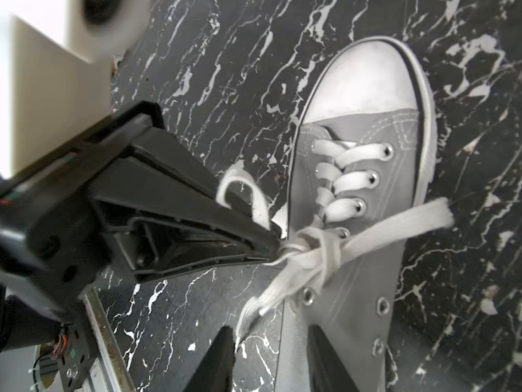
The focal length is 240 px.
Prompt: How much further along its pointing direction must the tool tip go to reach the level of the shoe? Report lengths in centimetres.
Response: 6.4 cm or so.

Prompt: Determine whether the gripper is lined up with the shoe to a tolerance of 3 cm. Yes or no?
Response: no

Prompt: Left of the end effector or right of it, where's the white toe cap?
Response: Right, that's it.

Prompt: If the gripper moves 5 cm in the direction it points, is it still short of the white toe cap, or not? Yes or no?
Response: yes

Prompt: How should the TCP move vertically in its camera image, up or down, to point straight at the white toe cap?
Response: It's up.

